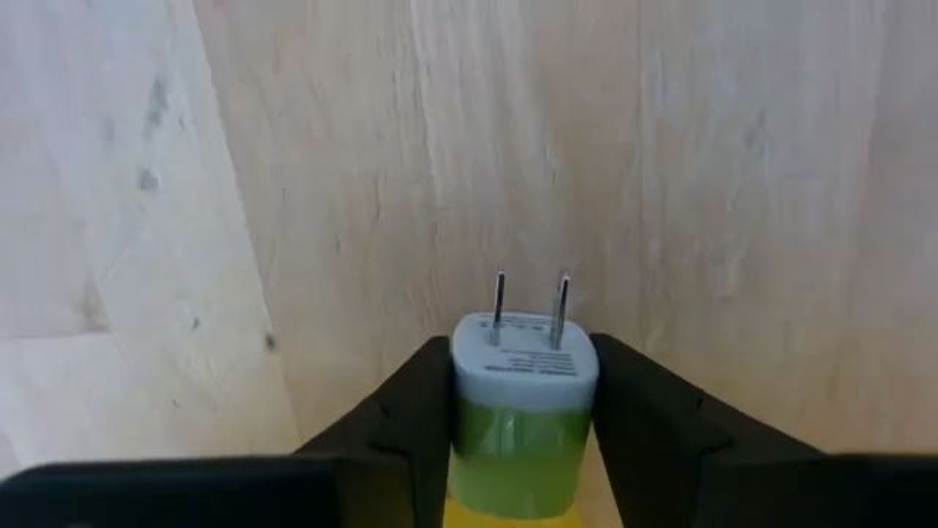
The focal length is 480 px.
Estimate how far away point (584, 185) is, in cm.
10.6
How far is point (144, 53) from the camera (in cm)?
10.6
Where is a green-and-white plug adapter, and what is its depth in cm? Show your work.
Pixel: (525, 361)
Opposite edges: (457, 395), (592, 396)
Apparent size = sqrt((592 - 457)^2 + (396 - 395)^2) = 135 px
True size ≈ 2.5 cm
Depth = focal length * true size / apparent size = 480 * 2.5 / 135 = 8.9 cm
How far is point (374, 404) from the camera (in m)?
0.073
